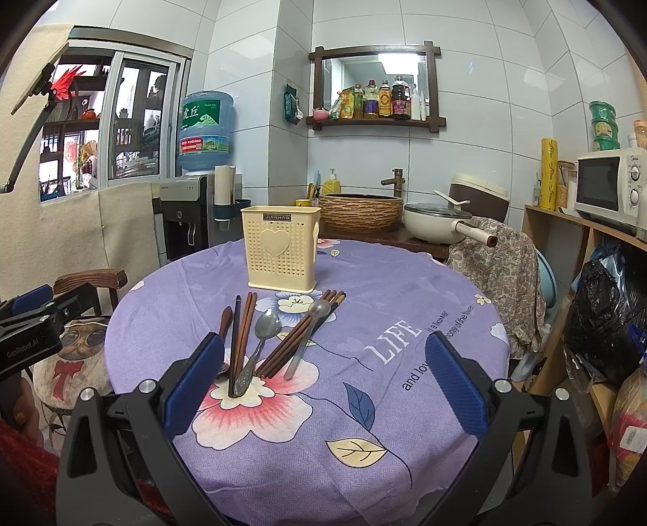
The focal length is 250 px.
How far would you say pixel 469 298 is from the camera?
0.440 metres

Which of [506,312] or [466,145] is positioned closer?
[506,312]

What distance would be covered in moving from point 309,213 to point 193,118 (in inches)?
35.42

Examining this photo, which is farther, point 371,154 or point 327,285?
point 371,154

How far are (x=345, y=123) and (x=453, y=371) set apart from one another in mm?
1379

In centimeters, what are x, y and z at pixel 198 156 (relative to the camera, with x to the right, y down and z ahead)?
(-55.5, -46.4, 94.2)

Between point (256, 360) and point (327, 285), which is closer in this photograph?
point (256, 360)

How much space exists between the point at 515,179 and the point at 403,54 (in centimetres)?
93.2

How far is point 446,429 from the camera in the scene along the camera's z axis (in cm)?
17.5

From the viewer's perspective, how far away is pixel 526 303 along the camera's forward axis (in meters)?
0.720

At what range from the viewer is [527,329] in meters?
0.732

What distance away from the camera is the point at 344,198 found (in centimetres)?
95.2

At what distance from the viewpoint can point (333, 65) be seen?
3.817 feet

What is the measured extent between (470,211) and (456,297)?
2.196 ft

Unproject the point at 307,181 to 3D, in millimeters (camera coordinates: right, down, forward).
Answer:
(-94, -477, 1442)

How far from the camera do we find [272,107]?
990 mm

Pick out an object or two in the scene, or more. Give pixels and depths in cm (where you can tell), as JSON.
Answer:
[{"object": "microwave", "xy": [606, 189]}, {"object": "basin", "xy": [359, 210], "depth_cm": 94.6}, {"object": "cloth-draped chair", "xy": [497, 274], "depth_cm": 75.6}, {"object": "pan", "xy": [436, 226], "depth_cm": 80.8}, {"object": "metal spoon", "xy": [263, 340], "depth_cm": 31.8}, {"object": "pale-handled spoon", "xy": [307, 336], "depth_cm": 33.2}]

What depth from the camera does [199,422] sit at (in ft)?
0.582
